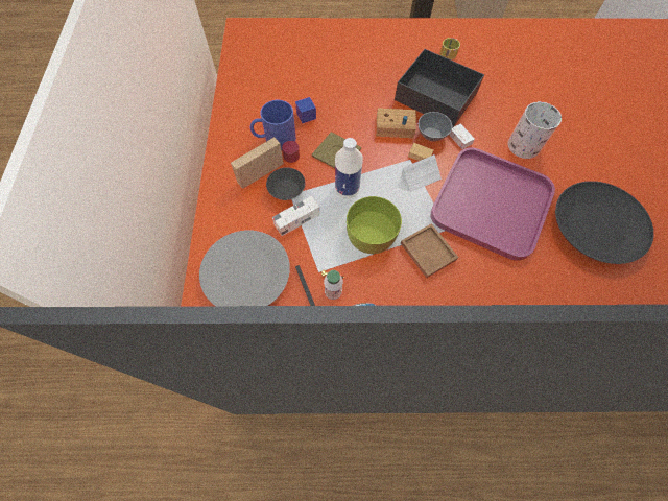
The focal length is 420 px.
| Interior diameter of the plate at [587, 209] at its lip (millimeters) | 241 |
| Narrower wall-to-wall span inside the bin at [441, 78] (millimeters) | 168 |
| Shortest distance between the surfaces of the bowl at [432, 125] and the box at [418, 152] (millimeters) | 24 |
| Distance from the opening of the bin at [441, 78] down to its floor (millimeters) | 68 |
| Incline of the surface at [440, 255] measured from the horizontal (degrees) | 1 |
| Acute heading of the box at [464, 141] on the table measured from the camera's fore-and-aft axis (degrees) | 31 |
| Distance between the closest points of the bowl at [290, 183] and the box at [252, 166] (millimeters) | 25 |
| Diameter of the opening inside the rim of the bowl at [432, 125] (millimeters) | 94 |
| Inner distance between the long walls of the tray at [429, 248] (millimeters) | 84 |
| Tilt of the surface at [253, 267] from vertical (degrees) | 90 |
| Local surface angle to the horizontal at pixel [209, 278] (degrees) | 22 |
